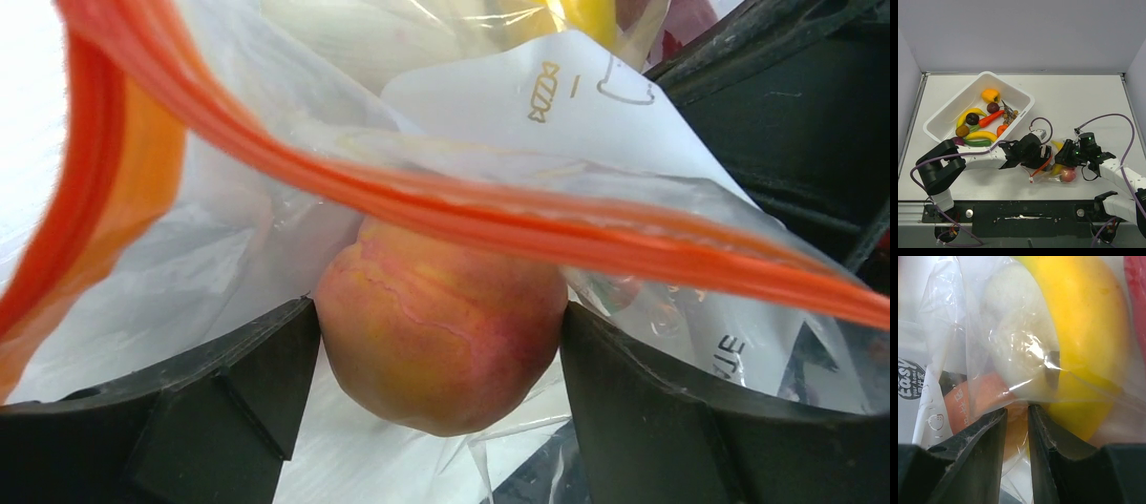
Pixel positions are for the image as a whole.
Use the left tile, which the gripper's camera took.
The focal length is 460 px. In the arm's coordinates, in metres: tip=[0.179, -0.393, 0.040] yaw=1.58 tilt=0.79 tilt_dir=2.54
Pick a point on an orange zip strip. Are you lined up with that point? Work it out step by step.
Orange zip strip: pixel (504, 215)
Where the gripper would land if it went straight down: (436, 307)
Error right in the picture: about 0.006 m
Error up in the picture: about 0.034 m
Picture right, in the arm's axes = (cos(yaw), sin(yaw)) = (cos(1.58), sin(1.58)) = (-0.009, 1.000)
Picture up, in the arm's axes = (-sin(yaw), cos(yaw)) = (-1.000, -0.009)
Move = error right * picture right + error up * picture up = 0.006 * (-0.009, 1.000) + 0.034 * (-1.000, -0.009) = (-0.034, 0.006) m
Goal = tip + move = (0.179, -0.393) + (-0.034, 0.006) = (0.145, -0.387) m
Distance to move = sqrt((-0.034)^2 + 0.006^2) = 0.035 m
Lined up (within 0.02 m)? 0.035 >= 0.02, so no
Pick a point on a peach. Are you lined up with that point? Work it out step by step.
Peach: pixel (441, 346)
Where the gripper would land if it went straight down: (436, 307)
Error right in the picture: about -0.015 m
Error up in the picture: about 0.003 m
Picture right, in the arm's axes = (cos(yaw), sin(yaw)) = (cos(1.58), sin(1.58)) = (-0.009, 1.000)
Picture up, in the arm's axes = (-sin(yaw), cos(yaw)) = (-1.000, -0.009)
Move = error right * picture right + error up * picture up = -0.015 * (-0.009, 1.000) + 0.003 * (-1.000, -0.009) = (-0.003, -0.015) m
Goal = tip + move = (0.179, -0.393) + (-0.003, -0.015) = (0.176, -0.408) m
Distance to move = sqrt((-0.003)^2 + (-0.015)^2) = 0.015 m
Lined up (within 0.02 m)? 0.015 < 0.02, so yes
